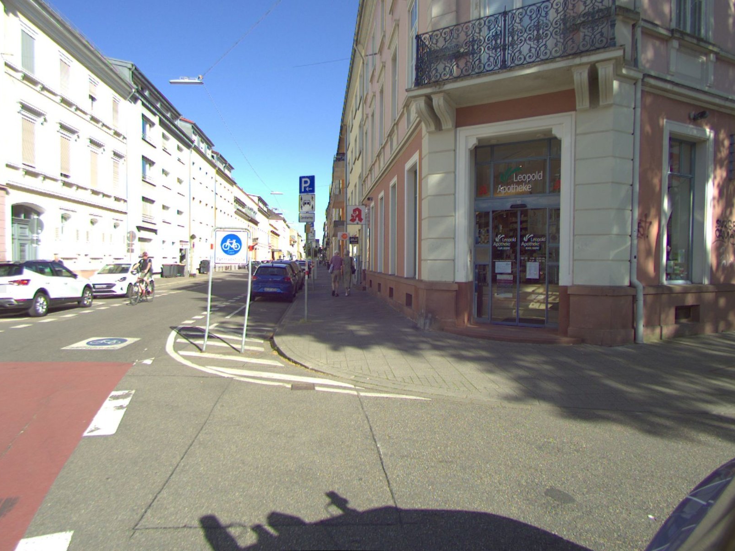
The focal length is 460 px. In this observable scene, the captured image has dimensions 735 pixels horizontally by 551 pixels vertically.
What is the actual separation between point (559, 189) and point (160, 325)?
899 centimetres

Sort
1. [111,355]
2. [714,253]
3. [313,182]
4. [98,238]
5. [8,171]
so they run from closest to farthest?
[111,355] < [714,253] < [313,182] < [8,171] < [98,238]

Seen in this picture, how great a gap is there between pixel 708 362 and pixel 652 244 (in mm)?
2201

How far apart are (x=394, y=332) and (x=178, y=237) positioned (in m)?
35.0

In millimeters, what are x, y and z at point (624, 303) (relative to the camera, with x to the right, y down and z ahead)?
(4117, 435, 7649)

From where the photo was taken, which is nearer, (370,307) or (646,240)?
(646,240)

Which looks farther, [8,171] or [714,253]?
[8,171]

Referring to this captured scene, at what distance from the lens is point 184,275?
3667cm

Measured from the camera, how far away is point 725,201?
358 inches

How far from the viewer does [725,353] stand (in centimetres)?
721

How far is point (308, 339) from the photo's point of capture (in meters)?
8.32

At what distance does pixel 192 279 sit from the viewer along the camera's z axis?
33138mm

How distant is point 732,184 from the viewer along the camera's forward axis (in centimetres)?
924

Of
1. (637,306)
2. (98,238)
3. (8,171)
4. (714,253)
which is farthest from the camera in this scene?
(98,238)

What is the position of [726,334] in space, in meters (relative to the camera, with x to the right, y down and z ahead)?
(6.38, 1.02, 8.64)

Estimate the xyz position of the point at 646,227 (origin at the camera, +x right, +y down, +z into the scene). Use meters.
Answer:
(4.64, -0.78, 7.98)

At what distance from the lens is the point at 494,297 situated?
10.8m

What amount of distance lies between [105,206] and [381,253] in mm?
18366

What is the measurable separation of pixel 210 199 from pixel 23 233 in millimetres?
32410

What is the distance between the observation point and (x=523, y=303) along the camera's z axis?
11200mm

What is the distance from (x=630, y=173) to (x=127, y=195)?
94.8 feet

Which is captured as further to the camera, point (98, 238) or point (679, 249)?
point (98, 238)

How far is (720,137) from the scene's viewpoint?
906 centimetres
